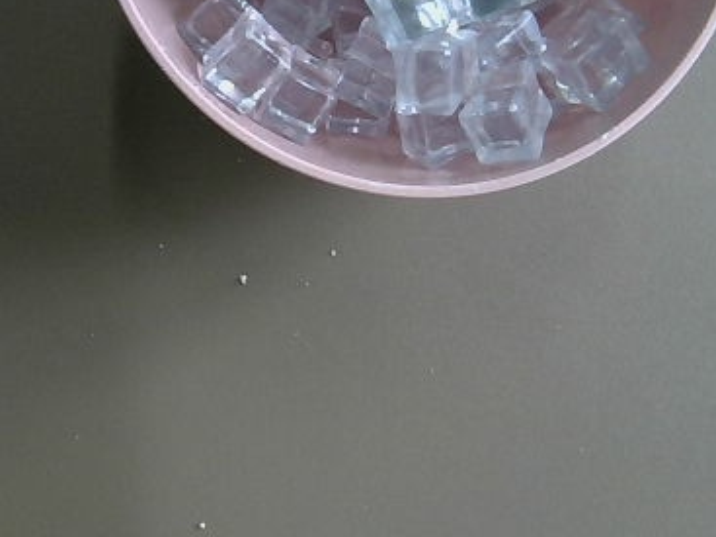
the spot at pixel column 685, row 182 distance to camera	0.379 m
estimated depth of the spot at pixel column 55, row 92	0.346 m
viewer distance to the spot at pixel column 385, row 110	0.310 m
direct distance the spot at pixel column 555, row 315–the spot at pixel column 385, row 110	0.121 m
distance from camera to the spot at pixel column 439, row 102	0.291 m
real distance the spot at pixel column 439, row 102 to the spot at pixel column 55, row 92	0.156 m
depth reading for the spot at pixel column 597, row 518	0.382 m
